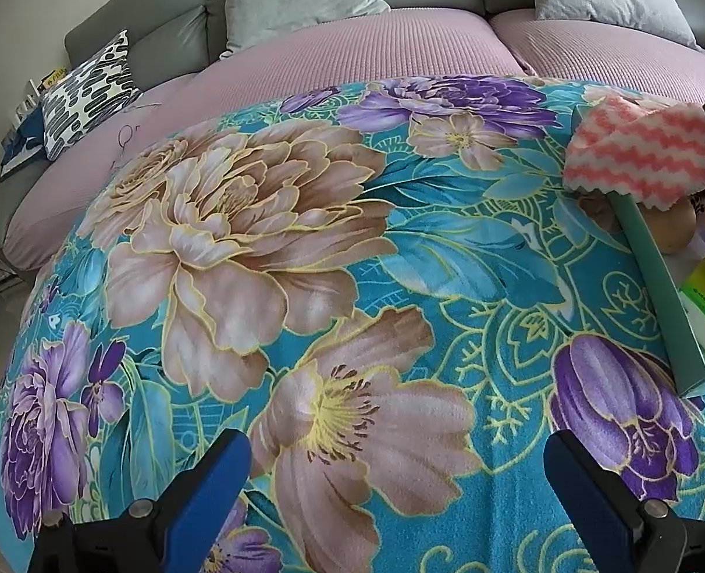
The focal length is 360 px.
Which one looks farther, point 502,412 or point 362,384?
point 362,384

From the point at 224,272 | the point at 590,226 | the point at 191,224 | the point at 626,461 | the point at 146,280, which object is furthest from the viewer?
the point at 191,224

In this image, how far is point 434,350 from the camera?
6.59 inches

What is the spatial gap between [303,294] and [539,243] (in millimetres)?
140

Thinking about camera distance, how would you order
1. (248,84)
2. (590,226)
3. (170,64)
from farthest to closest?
(170,64), (248,84), (590,226)

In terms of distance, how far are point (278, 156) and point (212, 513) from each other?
293 millimetres

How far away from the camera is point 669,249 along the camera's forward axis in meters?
0.151

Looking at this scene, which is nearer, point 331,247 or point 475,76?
point 331,247

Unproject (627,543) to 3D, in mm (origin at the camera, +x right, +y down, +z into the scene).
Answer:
(57, 53, 43)

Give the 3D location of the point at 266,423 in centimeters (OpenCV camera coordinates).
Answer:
(-4.5, 6.8, 16.7)

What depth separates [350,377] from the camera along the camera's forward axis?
17.1 cm

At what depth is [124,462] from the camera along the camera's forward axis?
6.78 inches

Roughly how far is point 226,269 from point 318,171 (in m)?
0.105

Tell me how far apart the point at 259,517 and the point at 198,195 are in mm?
272

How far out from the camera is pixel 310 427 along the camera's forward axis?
6.30 inches

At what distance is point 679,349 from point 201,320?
0.277m

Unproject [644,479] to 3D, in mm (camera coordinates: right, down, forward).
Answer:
(130, 83, 102)

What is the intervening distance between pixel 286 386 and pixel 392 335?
6.1 centimetres

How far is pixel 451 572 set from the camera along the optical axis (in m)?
0.105

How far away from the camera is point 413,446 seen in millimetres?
143

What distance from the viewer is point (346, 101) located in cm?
34.2

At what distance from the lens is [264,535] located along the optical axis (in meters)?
0.132

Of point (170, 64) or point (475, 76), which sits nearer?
point (475, 76)
